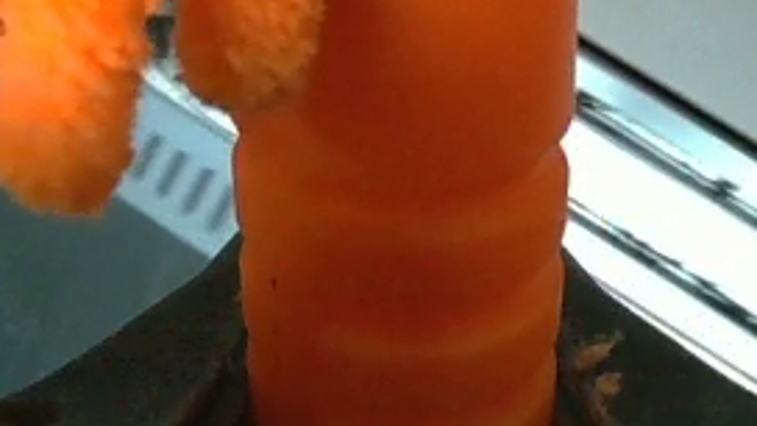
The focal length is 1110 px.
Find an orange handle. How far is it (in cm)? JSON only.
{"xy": [402, 193], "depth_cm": 7.6}
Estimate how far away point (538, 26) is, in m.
0.07
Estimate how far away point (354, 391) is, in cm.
8.2
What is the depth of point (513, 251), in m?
0.08
